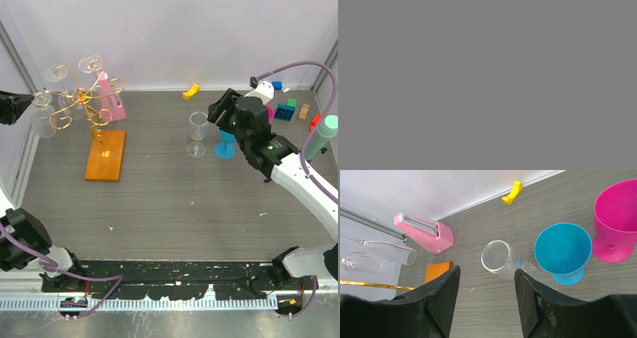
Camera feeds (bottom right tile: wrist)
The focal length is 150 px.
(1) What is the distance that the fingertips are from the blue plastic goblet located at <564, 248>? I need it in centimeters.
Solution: 21.8 cm
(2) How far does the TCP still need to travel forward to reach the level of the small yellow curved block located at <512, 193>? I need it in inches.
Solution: 15.7 in
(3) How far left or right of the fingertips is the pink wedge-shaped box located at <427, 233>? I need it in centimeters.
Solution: 21.3 cm to the left
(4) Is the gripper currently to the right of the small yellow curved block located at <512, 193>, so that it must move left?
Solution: no
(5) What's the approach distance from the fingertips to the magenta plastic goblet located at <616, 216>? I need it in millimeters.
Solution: 142 mm
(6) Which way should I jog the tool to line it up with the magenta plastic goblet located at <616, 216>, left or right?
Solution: right
